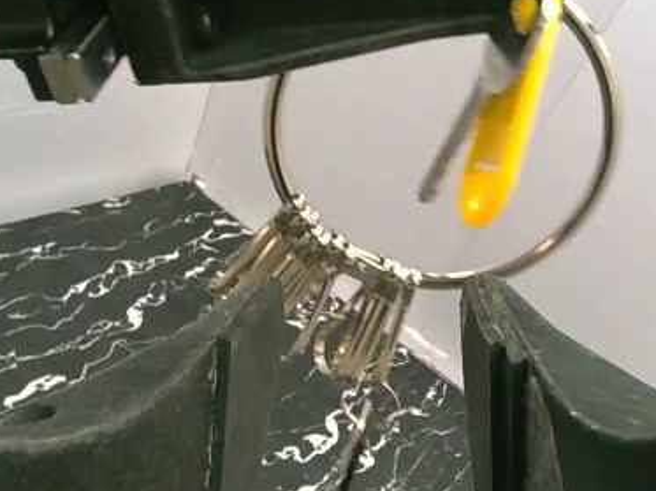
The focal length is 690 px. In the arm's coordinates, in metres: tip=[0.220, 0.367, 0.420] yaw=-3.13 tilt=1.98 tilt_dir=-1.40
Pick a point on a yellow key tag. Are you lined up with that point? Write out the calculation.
Yellow key tag: pixel (503, 131)
Going straight down, the gripper lands: below the image
Offset right in the image ≈ 0.012 m
Offset up in the image ≈ -0.002 m
Image right, in the arm's axes = (cos(yaw), sin(yaw)) = (cos(-3.13), sin(-3.13)) = (-1.000, -0.012)
Image up, in the arm's axes = (-sin(yaw), cos(yaw)) = (0.012, -1.000)
Move = offset right * image right + offset up * image up = 0.012 * (-1.000, -0.012) + (-0.002) * (0.012, -1.000) = (-0.012, 0.002) m
New position = tip + move = (0.220, 0.367) + (-0.012, 0.002) = (0.208, 0.369) m
Length of the move = sqrt((-0.012)^2 + 0.002^2) = 0.012 m
Lined up (within 0.02 m)? 0.012 < 0.02, so yes
